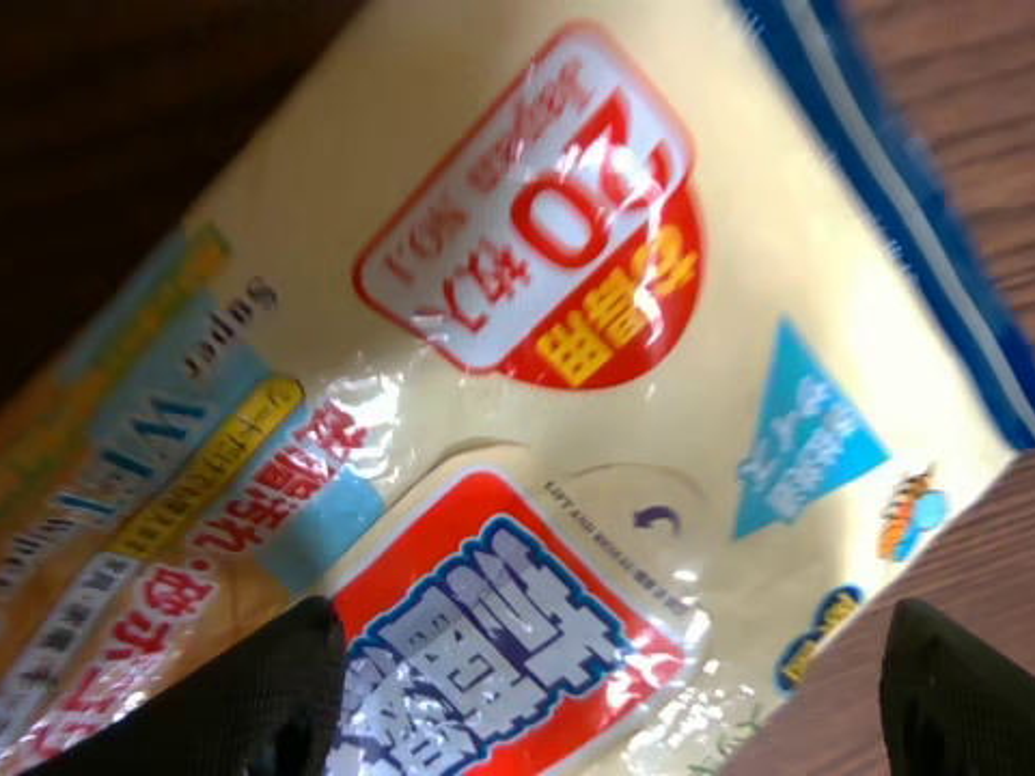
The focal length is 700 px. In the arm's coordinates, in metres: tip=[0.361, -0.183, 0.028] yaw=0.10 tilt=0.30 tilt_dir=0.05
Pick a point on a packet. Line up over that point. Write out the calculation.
Packet: at (553, 376)
Going straight down, the gripper lands at: (556, 538)
Gap right in the picture ~ 0.002 m
Gap up in the picture ~ 0.027 m
Picture right, in the arm's axes = (cos(yaw), sin(yaw)) = (cos(0.10), sin(0.10)) = (0.995, 0.100)
Picture up, in the arm's axes = (-sin(yaw), cos(yaw)) = (-0.100, 0.995)
Move = gap right * picture right + gap up * picture up = 0.002 * (0.995, 0.100) + 0.027 * (-0.100, 0.995) = (-0.001, 0.027) m
Target = tip + move = (0.361, -0.183) + (-0.001, 0.027) = (0.360, -0.156) m
Distance to move = sqrt((-0.001)**2 + 0.027**2) = 0.027 m
Lined up already (within 0.02 m)? 0.027 >= 0.02, so no
